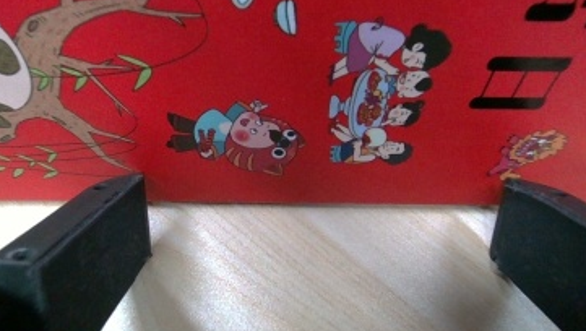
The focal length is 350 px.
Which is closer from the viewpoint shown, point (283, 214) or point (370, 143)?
point (370, 143)

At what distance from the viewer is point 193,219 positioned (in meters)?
0.091

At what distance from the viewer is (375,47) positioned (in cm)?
6.1

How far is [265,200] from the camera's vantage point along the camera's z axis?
3.75 inches

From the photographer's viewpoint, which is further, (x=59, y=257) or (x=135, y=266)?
(x=135, y=266)

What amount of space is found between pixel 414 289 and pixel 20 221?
0.339ft

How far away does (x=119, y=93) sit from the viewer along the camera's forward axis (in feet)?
0.222

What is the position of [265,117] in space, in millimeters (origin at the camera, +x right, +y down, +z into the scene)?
(-6, -10, 72)

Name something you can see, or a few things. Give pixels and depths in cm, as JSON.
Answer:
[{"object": "cartoon cover", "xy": [281, 86], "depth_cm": 6.7}]

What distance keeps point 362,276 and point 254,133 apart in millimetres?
49

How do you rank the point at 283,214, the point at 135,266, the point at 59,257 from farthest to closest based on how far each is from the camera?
the point at 283,214 > the point at 135,266 > the point at 59,257

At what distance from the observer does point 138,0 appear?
0.055 metres

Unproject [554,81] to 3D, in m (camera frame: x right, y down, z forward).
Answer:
(0.048, -0.015, 0.066)

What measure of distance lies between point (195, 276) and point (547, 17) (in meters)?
0.093

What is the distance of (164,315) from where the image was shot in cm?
8.8

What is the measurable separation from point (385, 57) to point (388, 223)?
0.051m

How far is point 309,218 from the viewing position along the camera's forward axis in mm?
100

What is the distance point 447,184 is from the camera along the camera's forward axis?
0.086 m
